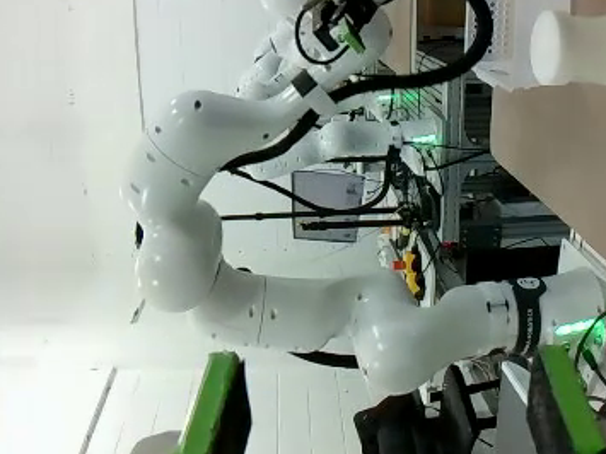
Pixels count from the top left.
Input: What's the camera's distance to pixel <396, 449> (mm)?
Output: 2761 millimetres
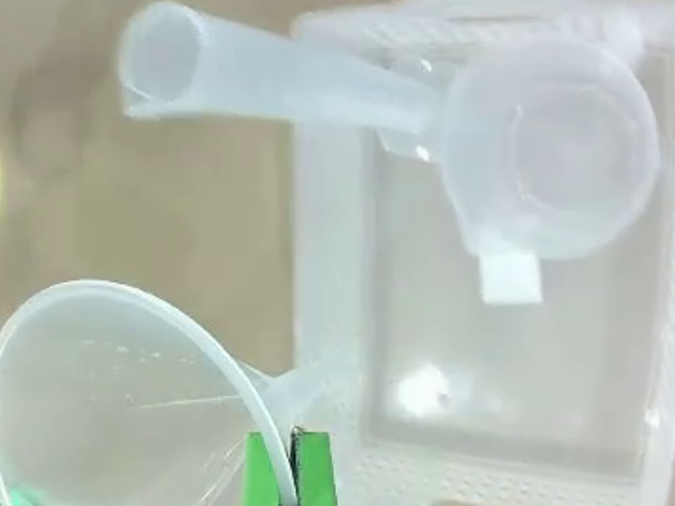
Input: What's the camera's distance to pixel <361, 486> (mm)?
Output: 471 millimetres
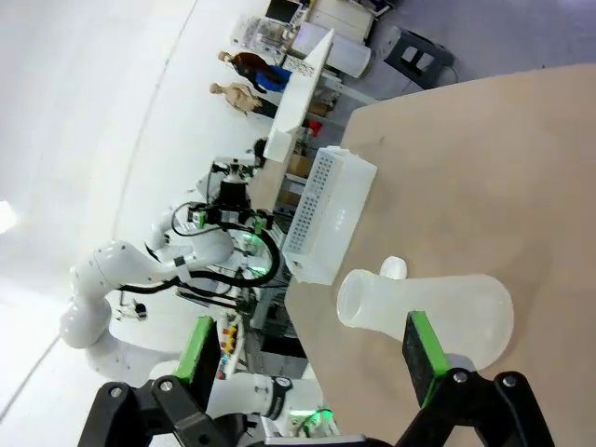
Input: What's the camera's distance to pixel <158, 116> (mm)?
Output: 4383 millimetres
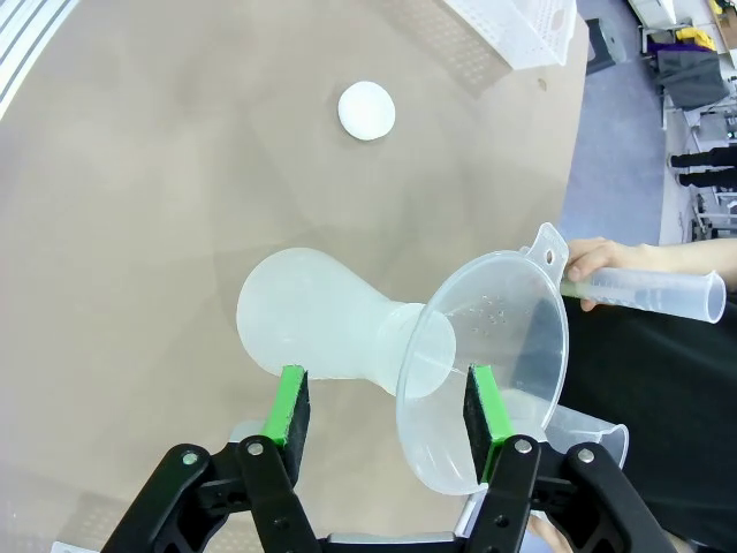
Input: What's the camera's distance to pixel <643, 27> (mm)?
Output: 2651 millimetres
